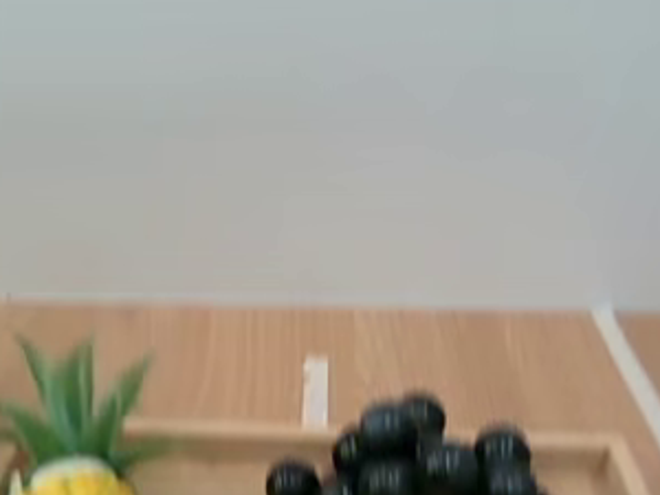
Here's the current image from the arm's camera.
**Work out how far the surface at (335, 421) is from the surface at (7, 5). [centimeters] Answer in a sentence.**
The straight-line distance between the surface at (335, 421) and the surface at (7, 5) is 25.9 cm.

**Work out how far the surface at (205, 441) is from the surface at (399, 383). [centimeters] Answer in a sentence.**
The straight-line distance between the surface at (205, 441) and the surface at (399, 383) is 11.8 cm.

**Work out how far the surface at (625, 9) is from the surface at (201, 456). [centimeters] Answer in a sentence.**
The straight-line distance between the surface at (625, 9) and the surface at (201, 456) is 29.1 cm.

